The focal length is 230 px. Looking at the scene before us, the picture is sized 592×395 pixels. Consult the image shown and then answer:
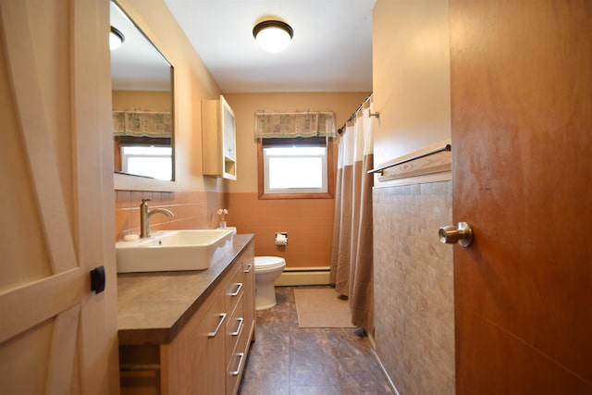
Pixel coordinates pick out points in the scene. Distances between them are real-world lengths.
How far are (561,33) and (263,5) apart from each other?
1.73 meters

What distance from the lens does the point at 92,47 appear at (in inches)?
19.0

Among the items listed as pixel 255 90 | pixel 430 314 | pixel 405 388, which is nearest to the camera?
pixel 430 314

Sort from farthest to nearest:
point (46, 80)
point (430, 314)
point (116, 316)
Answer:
point (430, 314)
point (116, 316)
point (46, 80)

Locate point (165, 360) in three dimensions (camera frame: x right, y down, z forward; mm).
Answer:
(-315, 391, 563)

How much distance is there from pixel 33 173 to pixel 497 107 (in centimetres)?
87

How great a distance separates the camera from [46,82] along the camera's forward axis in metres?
0.40

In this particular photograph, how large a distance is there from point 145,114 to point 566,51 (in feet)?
5.25

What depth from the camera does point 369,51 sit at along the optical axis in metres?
2.10

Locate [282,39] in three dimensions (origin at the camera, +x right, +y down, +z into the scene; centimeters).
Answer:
(-10, -119, 176)

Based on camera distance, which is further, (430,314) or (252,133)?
(252,133)

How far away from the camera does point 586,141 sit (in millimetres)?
352

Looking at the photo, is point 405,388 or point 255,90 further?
point 255,90

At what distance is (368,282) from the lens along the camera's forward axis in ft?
6.10

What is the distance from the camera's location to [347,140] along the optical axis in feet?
7.98

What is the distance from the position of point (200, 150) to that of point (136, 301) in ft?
5.23

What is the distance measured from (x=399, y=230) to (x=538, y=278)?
786 millimetres

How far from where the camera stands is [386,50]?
137 centimetres

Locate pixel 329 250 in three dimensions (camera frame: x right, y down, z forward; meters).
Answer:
(0.42, 0.66, 2.94)

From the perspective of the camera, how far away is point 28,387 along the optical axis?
1.18ft

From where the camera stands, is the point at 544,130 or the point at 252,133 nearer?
the point at 544,130

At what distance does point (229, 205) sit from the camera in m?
2.89

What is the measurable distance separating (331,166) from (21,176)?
275cm
